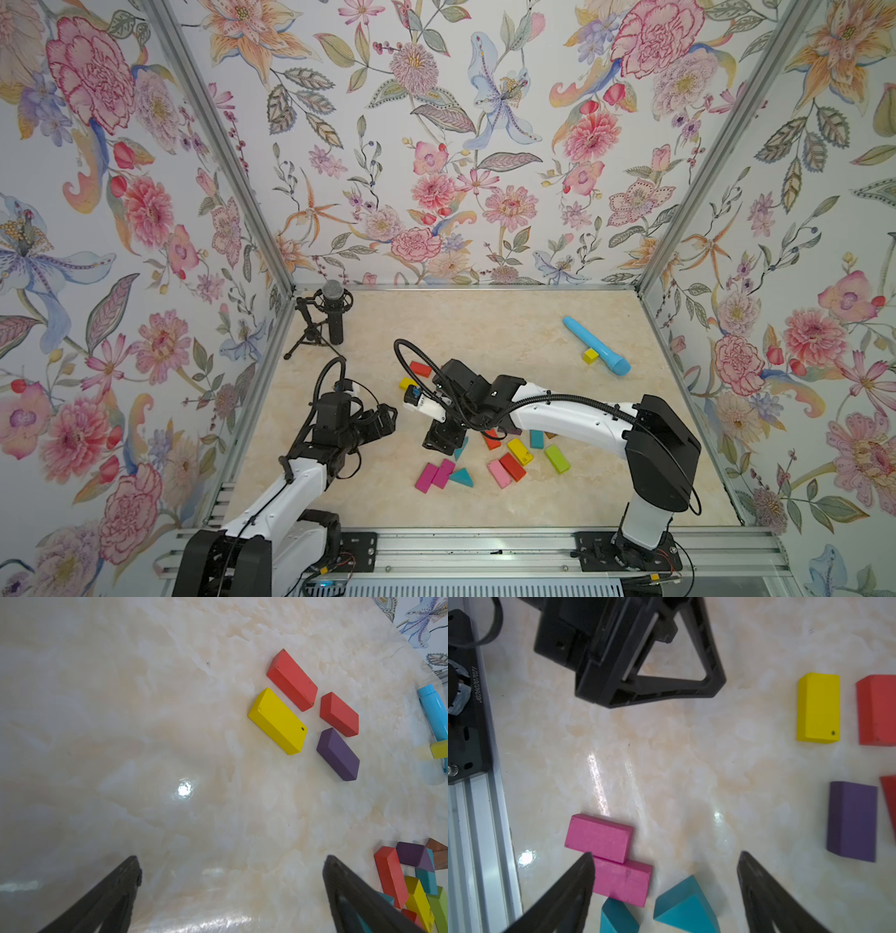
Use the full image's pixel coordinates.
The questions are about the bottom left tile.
| the purple brick at (337, 754) camera depth (cm) | 20.8 |
| the surface at (107, 695) or the surface at (353, 612) in front | surface at (107, 695) |
| camera range to the surface at (397, 883) (cm) | 22.4 |
| the surface at (363, 677) range from camera (cm) | 30.4 |
